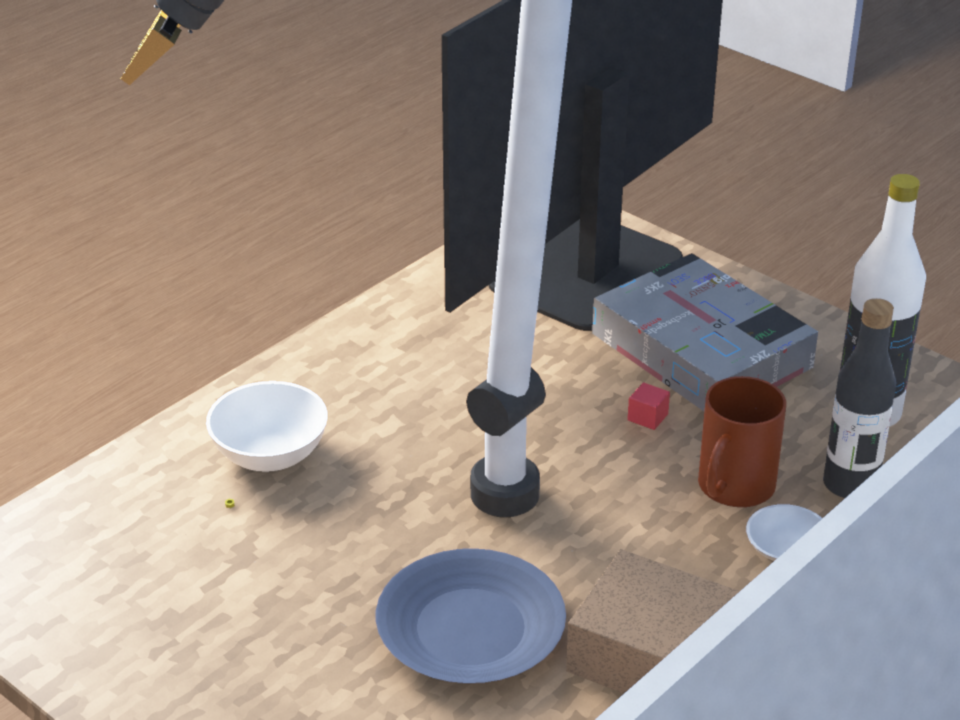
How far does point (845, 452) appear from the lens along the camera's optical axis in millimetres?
1921

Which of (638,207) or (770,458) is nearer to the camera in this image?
(770,458)

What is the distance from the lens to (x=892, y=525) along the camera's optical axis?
1497mm

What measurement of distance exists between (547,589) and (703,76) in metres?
0.83

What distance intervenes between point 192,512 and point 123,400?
1.63 meters

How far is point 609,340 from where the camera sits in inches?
85.56

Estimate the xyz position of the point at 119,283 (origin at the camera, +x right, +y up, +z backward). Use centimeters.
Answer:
(-76.1, 16.1, -384.5)

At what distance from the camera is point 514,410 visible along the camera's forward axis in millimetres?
1845

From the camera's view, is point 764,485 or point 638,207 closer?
point 764,485

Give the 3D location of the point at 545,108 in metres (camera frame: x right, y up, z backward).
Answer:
(0.059, 0.225, -1.631)

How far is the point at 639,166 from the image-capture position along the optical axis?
2.31m

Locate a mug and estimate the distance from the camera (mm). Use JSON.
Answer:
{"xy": [741, 448], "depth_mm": 1895}

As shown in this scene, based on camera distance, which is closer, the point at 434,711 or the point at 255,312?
the point at 434,711

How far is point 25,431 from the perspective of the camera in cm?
344.3

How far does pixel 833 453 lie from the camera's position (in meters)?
1.94

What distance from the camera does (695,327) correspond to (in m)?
2.12

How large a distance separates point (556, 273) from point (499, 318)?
505 mm

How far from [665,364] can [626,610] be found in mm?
449
